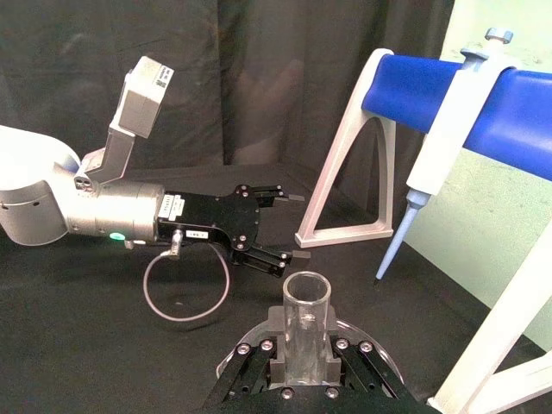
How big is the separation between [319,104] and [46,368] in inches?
27.16

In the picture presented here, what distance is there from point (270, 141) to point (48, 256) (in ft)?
1.686

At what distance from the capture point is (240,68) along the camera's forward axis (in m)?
0.699

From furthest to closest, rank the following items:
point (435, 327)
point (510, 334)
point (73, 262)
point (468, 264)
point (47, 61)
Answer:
point (468, 264) > point (47, 61) > point (73, 262) > point (435, 327) > point (510, 334)

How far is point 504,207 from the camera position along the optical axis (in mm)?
680

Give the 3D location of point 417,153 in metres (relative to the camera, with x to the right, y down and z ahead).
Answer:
(0.341, -0.129, 0.814)

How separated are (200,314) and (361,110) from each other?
313mm

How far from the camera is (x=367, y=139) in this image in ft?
2.738

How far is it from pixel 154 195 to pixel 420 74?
29.5 cm

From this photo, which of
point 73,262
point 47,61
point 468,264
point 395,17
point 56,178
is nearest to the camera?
point 56,178

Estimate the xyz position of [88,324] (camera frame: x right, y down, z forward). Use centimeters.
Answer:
(-19.1, 12.0, 34.4)

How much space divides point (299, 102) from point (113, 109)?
39.1 centimetres

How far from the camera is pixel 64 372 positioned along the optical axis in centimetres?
29.6

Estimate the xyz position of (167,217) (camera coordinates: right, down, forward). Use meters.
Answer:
(-0.101, 0.009, 0.317)

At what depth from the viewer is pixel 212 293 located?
39.9 cm

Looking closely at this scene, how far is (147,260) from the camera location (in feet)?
1.464

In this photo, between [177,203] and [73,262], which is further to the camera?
[73,262]

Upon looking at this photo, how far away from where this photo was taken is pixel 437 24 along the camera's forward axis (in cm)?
70.5

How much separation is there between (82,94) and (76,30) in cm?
10.6

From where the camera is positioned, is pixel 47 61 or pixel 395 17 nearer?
pixel 47 61

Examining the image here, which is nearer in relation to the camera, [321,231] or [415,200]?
[415,200]

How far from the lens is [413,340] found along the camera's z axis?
1.222ft

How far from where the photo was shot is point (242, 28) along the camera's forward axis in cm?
66.5
